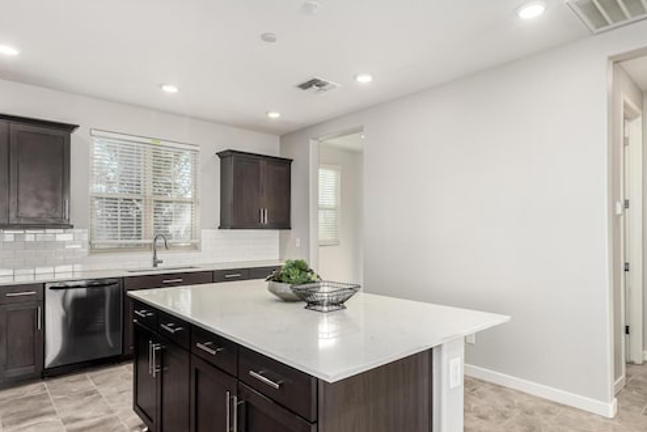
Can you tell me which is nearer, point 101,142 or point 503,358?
point 503,358

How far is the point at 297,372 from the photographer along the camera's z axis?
1.40 meters

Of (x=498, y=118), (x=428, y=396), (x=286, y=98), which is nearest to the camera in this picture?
(x=428, y=396)

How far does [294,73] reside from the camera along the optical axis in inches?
149

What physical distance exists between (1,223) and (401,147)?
3727mm

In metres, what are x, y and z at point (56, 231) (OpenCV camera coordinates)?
(-2.66, 0.15, 4.26)

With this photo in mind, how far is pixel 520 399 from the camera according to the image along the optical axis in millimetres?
3120

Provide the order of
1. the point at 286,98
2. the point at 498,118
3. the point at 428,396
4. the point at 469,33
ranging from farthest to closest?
the point at 286,98 → the point at 498,118 → the point at 469,33 → the point at 428,396

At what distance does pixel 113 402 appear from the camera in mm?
3226

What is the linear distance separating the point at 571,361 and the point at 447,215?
5.07 feet

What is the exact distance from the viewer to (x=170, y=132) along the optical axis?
5.12m

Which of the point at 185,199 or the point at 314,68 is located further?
the point at 185,199

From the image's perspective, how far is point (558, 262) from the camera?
121 inches

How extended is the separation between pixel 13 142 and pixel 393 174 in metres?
3.52

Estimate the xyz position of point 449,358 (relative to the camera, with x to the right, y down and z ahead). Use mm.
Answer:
(540, 605, 1743)

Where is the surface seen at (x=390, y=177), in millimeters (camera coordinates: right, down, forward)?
(724, -410, 4424)

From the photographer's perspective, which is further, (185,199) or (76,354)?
(185,199)

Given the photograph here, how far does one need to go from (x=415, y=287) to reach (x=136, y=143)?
138 inches

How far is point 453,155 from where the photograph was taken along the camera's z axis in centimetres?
383

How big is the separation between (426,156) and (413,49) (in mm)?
1152

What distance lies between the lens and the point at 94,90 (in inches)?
169

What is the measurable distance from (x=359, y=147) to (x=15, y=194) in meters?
4.89

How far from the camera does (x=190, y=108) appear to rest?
16.0ft
